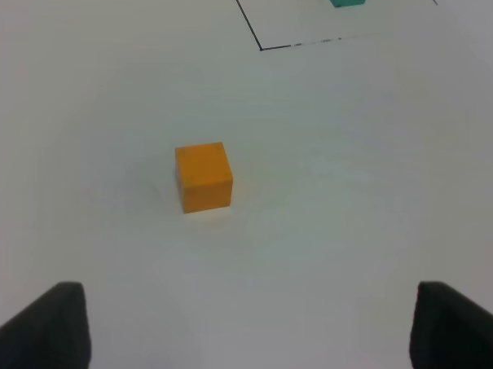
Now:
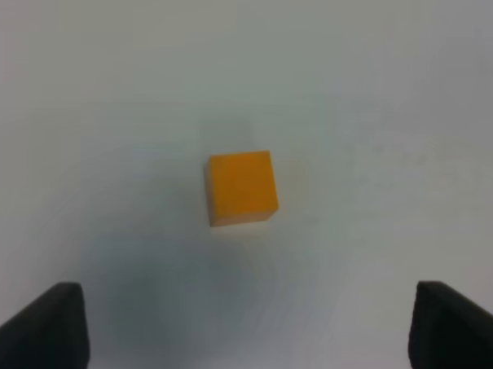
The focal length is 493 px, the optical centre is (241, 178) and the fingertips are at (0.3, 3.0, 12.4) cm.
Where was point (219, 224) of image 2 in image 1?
[189, 210]
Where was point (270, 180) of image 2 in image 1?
[224, 161]
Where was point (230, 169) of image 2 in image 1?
[191, 156]
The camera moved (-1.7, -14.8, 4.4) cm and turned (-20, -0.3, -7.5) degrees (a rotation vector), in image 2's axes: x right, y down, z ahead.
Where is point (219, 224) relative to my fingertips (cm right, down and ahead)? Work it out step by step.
In image 1: (189, 210)
Lens distortion: small
Without the rotation = (189, 210) rotated by (20, 0.3, 7.5) degrees = (197, 27)
Parallax in y = 27 - 224 = -197 px
Pixels from centre = 27 - 178 = -151 px
Depth = (focal length * move down - pixels from centre * move ahead) / parallax = (493 * (-14.8) - (-151) * 4.4) / (-197) = (-7296.4 - (-664.4)) / (-197) = -6632 / (-197) = 33.7 cm
Right of the camera = (x - centre x) * depth / focal length = (219 - 241) * 33.7 / 493 = -1.5 cm
Down from the camera = (y - centre y) * depth / focal length = (224 - 178) * 33.7 / 493 = 3.1 cm
From the fingertips = (right, down, depth) - fingertips = (-1.5, 3.1, 33.7) - (0.3, 3.0, 12.4) = (-1.8, 0.1, 21.3) cm
Between the fingers? no
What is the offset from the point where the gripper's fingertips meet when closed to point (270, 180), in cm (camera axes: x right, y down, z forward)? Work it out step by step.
In image 1: (224, 161)
Lens distortion: small
Without the rotation = (224, 161) rotated by (20, 0.3, 7.5) degrees = (240, -23)
Parallax in y = -23 - 180 = -203 px
Pixels from centre = -23 - 178 = -201 px
Depth = (focal length * move down - pixels from centre * move ahead) / parallax = (493 * (-14.8) - (-201) * 4.4) / (-203) = (-7296.4 - (-884.4)) / (-203) = -6412 / (-203) = 31.6 cm
Right of the camera = (x - centre x) * depth / focal length = (270 - 241) * 31.6 / 493 = 1.9 cm
Down from the camera = (y - centre y) * depth / focal length = (180 - 178) * 31.6 / 493 = 0.1 cm
From the fingertips = (right, down, depth) - fingertips = (1.9, 0.1, 31.6) - (0.3, 3.0, 12.4) = (1.6, -2.9, 19.2) cm
Between the fingers? no
